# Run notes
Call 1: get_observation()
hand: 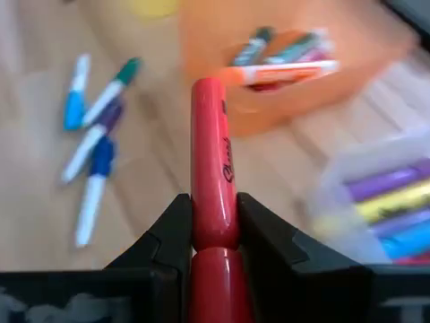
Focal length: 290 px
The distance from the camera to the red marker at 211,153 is 107 millimeters.
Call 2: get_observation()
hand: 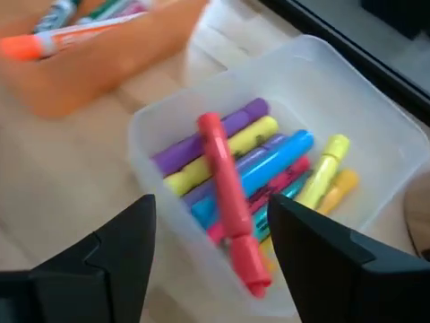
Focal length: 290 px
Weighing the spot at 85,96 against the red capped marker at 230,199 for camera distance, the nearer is the red capped marker at 230,199.
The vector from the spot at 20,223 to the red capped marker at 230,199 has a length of 131 millimeters.
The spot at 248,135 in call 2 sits 237 millimeters from the camera.
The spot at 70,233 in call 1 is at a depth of 198 millimeters.
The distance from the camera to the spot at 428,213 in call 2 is 251 millimeters.
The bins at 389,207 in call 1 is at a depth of 238 millimeters.
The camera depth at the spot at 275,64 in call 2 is 240 millimeters.
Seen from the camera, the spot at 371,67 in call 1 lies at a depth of 266 millimeters.
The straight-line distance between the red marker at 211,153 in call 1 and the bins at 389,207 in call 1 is 192 millimeters.
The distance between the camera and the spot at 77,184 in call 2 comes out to 194 millimeters.
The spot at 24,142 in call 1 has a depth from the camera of 224 millimeters.
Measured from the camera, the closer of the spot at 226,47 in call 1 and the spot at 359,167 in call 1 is the spot at 359,167 in call 1.
